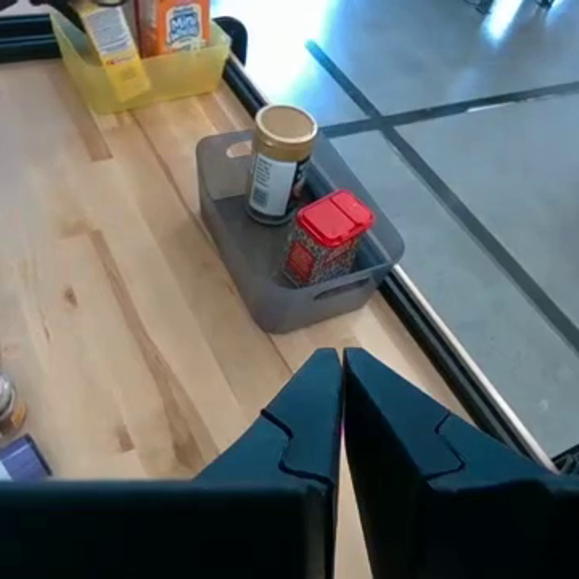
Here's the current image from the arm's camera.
Measured from the camera, what are the coordinates of the tan-lidded jar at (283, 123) along x right, y up, z backward? Please use centimetres. (-1.6, 15.3, -48.5)
